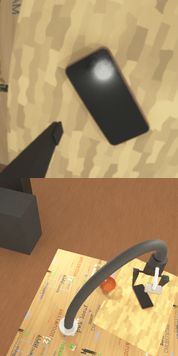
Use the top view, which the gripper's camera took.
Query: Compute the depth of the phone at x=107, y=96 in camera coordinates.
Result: ~0.257 m
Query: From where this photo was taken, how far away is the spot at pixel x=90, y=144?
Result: ~0.300 m
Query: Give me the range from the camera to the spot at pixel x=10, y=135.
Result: ~0.325 m
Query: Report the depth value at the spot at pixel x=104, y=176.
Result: ~0.320 m
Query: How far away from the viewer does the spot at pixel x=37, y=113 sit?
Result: ~0.297 m
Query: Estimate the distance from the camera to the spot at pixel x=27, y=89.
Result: ~0.285 m
